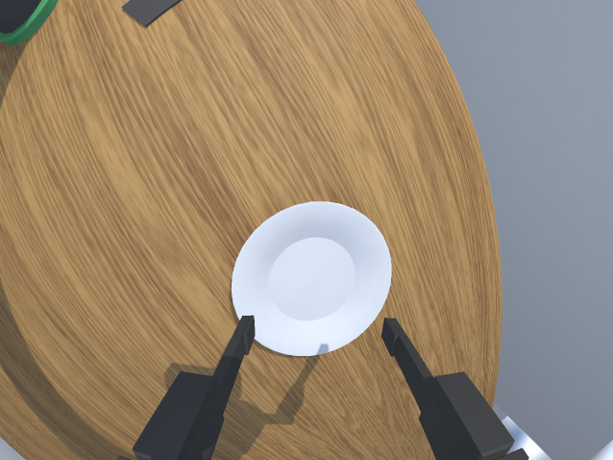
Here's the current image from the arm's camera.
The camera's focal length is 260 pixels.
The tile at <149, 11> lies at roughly 5.0 inches from the camera.
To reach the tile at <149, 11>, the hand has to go left.
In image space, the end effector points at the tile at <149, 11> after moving up.
